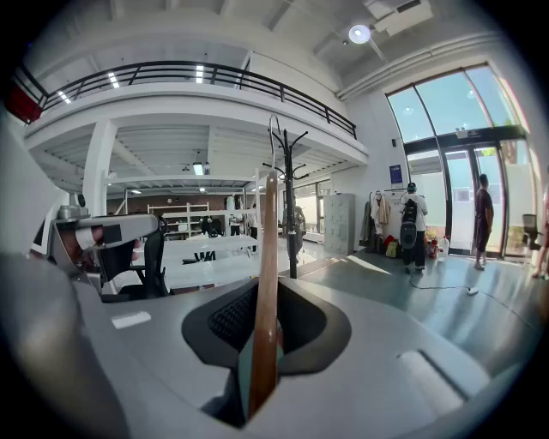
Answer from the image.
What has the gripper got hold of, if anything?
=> A wooden hanger with a metal hook
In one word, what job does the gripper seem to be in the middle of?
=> Hanging
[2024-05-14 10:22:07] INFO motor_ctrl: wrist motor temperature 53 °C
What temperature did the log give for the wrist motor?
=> The log gave the wrist motor temperature as 53 °C.
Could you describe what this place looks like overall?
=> It's a bright, high-ceilinged indoor space with white walls, a mezzanine with a dark railing, and tall glass doors and windows on the right. Desks, an office chair and shelves fill the area under the mezzanine, while a dark coat stand and a metal cabinet stand near the middle. A few people are over by the doors, where sunlight falls on the grey floor.
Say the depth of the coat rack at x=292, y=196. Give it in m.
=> 0.87 m.
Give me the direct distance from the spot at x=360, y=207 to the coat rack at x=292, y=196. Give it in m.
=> 3.37 m.
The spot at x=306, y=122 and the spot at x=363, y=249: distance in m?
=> 3.24 m.
